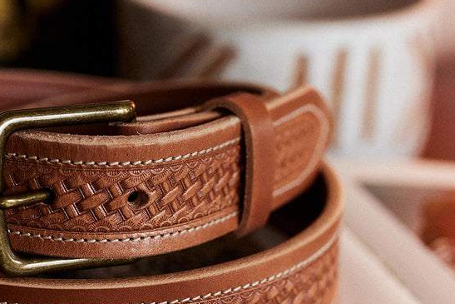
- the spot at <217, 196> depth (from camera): 16.4 in.
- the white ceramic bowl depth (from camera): 21.4 in.
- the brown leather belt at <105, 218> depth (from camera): 15.6 in.
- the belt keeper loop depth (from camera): 16.5 in.
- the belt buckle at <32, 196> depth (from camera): 15.4 in.
